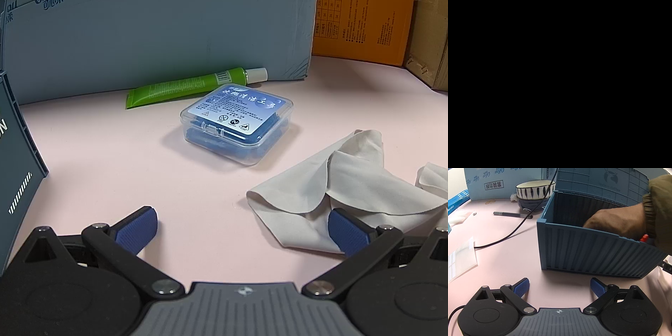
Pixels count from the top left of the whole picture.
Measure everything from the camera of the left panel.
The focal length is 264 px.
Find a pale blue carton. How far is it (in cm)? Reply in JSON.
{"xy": [162, 11], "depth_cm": 24.0}
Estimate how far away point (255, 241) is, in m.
0.141
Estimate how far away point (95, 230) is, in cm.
8.3
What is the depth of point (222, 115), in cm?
19.9
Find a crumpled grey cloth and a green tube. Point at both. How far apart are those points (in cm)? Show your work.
Crumpled grey cloth: at (364, 180), depth ~ 14.5 cm
Green tube: at (190, 86), depth ~ 27.1 cm
Offset in the image plane ~ 15.4 cm
Depth offset = 27.1 - 14.5 = 12.6 cm
Straight-line distance = sqrt(offset in the image plane**2 + depth offset**2) = sqrt(15.4**2 + 12.6**2) = 19.9 cm
